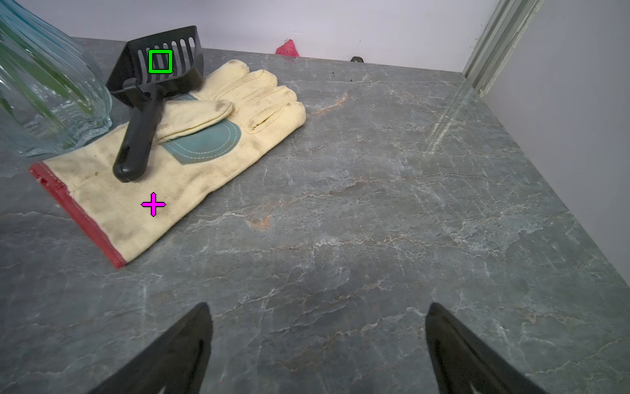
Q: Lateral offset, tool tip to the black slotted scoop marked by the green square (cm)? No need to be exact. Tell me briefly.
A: About 20cm to the left, I think.
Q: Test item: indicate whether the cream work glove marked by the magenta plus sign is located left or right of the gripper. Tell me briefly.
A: Hmm, left.
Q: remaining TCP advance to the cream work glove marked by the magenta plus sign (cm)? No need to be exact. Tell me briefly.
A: About 9cm.
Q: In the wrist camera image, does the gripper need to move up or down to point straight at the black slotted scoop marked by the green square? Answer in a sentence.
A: Shift up, then it points at the black slotted scoop marked by the green square.
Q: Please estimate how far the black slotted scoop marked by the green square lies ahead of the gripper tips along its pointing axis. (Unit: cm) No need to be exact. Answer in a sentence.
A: The black slotted scoop marked by the green square is 25cm ahead.
